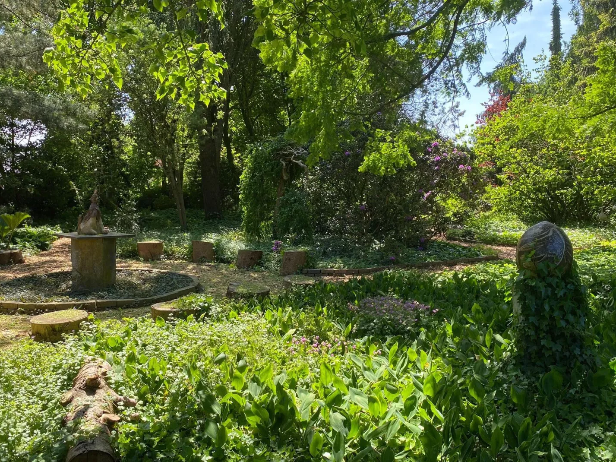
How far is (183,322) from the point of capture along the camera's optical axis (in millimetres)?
4083

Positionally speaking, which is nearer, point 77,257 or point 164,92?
point 164,92

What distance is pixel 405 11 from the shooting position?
627cm

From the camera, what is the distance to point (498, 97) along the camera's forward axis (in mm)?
22776

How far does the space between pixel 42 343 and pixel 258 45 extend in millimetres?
3326

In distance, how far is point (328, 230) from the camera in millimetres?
10984

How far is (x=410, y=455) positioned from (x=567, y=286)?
5.14 ft

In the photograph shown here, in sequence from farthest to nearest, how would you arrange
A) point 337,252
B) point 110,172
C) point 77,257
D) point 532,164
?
point 110,172 → point 532,164 → point 337,252 → point 77,257

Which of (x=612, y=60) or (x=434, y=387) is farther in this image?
(x=612, y=60)

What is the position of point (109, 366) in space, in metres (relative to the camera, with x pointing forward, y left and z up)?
(3.03, 1.41, -0.96)

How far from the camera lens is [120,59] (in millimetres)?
11714

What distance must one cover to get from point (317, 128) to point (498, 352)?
4.08 meters

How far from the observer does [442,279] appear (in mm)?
6397

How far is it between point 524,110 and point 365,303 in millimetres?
6225

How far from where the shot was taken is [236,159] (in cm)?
2189

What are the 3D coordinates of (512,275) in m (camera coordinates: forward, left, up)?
(3.51, -1.68, -0.37)

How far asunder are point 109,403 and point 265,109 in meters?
18.7

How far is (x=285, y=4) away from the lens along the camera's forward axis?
10.1 feet

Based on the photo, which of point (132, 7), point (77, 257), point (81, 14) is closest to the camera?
point (81, 14)

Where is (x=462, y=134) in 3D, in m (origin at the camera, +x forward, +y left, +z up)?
(11.78, -4.29, 2.66)

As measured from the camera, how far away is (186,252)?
1036 centimetres

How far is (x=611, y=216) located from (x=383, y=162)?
30.5ft

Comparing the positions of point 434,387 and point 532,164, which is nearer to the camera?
point 434,387
